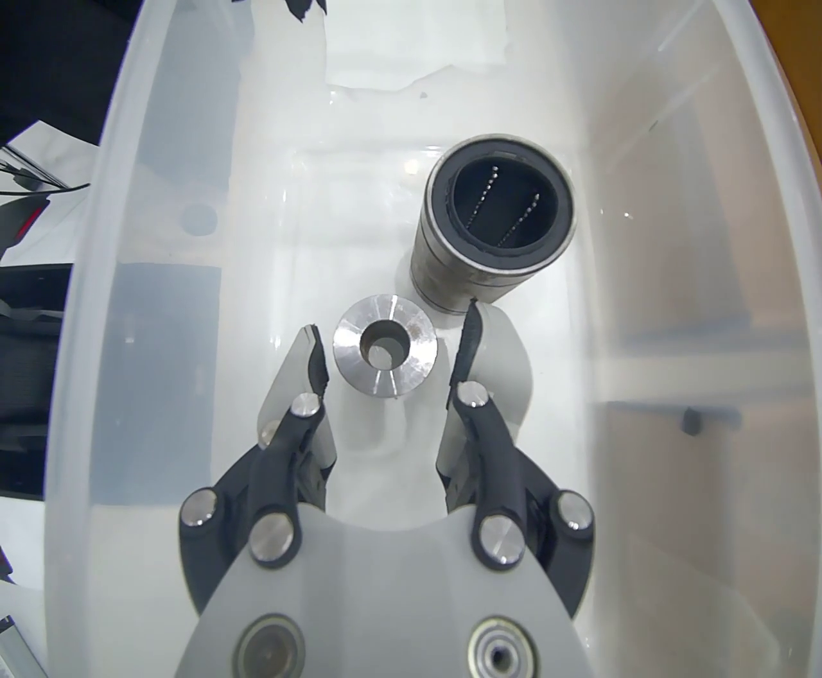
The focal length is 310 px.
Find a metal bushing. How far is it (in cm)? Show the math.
Pixel: (383, 338)
Edges: (342, 317), (428, 374)
Apparent size = √((428 - 342)² + (374 - 317)²) = 103 px
Real size ≈ 3.8 cm
Depth = focal length × real size / apparent size = 310 × 3.8 / 103 = 11.4 cm
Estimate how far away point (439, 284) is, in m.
0.127
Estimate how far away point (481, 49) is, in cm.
19.2
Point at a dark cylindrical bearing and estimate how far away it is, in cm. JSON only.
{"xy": [498, 205], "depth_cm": 11.9}
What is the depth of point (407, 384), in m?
0.110
